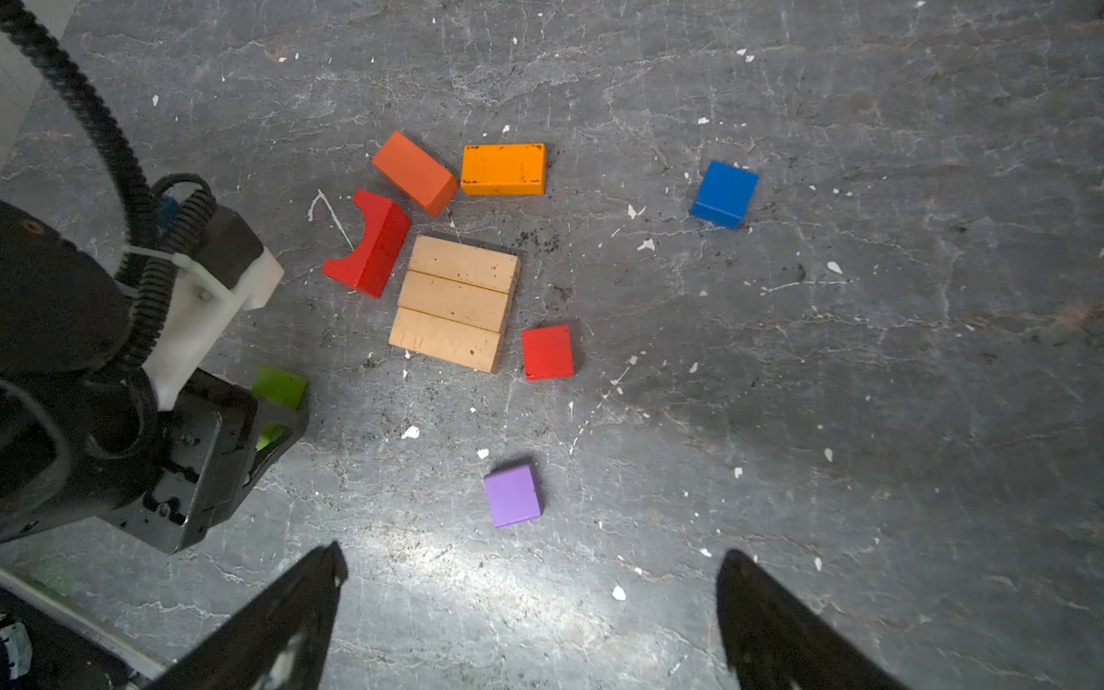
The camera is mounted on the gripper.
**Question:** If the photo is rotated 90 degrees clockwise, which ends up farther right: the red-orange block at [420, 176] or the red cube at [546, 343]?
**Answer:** the red-orange block

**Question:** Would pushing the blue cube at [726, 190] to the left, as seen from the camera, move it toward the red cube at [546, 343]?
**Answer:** yes

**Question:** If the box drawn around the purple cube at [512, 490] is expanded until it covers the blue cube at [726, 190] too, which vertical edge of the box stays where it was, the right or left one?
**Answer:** left

